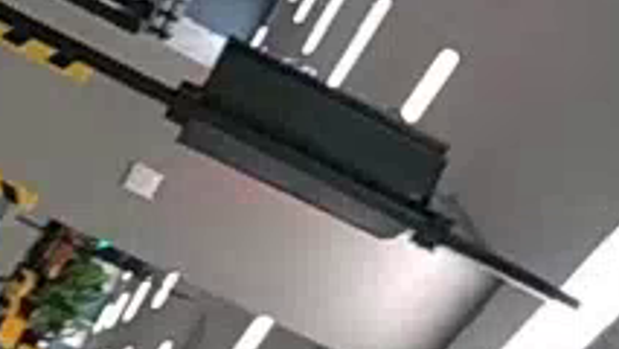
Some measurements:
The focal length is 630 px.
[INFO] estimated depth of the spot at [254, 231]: 2.52 meters
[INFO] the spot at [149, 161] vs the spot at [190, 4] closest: the spot at [149, 161]
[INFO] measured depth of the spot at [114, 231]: 2.47 meters
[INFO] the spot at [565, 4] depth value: 3.40 meters
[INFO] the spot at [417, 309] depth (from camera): 2.73 meters
